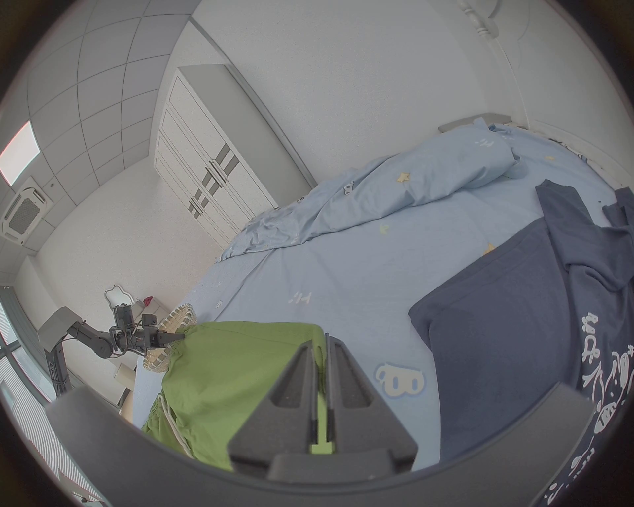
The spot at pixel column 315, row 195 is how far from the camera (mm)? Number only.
669
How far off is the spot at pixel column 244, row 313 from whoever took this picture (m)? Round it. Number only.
0.41
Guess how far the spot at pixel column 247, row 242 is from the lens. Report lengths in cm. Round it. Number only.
85
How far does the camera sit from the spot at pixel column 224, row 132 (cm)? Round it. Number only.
99
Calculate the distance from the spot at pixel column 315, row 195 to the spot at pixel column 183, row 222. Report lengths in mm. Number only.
2425
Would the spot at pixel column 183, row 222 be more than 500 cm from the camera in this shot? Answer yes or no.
No.
